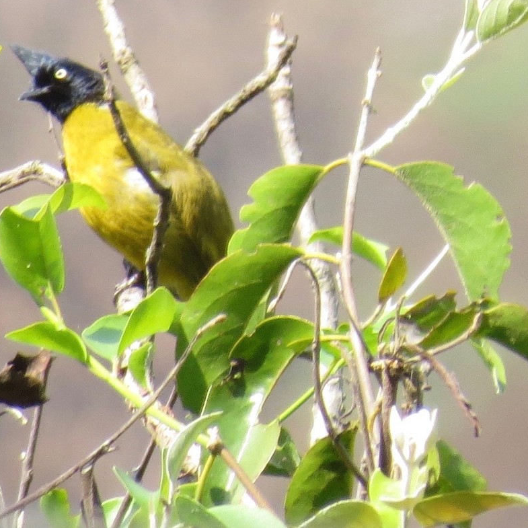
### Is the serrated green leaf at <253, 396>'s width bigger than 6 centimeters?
no

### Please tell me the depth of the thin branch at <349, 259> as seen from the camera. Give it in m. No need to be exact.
About 0.60 meters from the camera.

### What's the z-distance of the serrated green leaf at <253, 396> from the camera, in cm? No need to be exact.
65 centimeters, roughly.

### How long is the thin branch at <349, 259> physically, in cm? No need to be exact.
It comes to about 17 centimeters.

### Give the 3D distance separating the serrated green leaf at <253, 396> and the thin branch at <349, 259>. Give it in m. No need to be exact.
That's roughly 0.08 meters.

